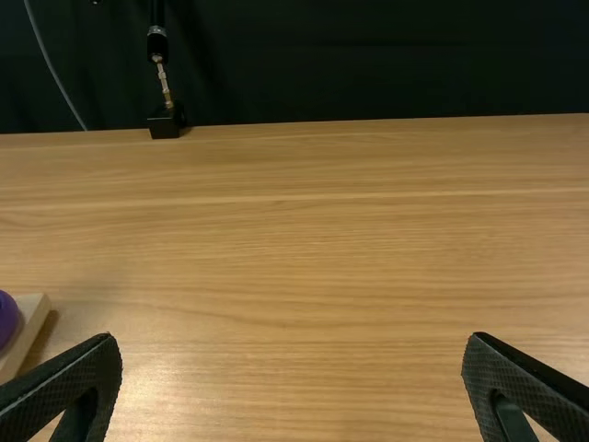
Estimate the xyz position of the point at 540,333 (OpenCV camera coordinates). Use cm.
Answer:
(18.4, 8.1, 25.8)

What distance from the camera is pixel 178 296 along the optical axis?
306mm

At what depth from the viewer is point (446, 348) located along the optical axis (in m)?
0.252

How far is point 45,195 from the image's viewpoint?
1.497ft

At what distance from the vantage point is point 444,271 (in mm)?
313

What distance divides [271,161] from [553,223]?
1.092 feet

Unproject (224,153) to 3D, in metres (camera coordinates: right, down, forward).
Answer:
(-0.095, -0.102, 0.525)

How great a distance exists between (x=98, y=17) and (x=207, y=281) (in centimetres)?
58.4

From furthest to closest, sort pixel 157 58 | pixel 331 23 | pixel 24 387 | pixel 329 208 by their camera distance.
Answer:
pixel 331 23 > pixel 157 58 > pixel 329 208 > pixel 24 387

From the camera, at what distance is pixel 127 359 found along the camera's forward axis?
10.20 inches

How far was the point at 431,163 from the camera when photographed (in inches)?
18.44

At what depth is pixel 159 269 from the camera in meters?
0.334

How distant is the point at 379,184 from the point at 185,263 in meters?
0.243

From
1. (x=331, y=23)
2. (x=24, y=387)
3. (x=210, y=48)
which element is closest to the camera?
(x=24, y=387)

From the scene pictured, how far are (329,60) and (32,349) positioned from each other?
60.4 centimetres

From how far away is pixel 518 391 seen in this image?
2.83 inches

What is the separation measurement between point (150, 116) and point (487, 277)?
0.527 m

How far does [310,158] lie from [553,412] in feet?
1.472

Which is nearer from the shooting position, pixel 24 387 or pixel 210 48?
pixel 24 387

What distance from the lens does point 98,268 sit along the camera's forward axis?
34.0cm

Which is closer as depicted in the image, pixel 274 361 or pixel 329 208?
pixel 274 361

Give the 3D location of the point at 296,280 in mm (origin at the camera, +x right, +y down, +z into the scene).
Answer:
(7, 50, 313)

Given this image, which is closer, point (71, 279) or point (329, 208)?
point (71, 279)
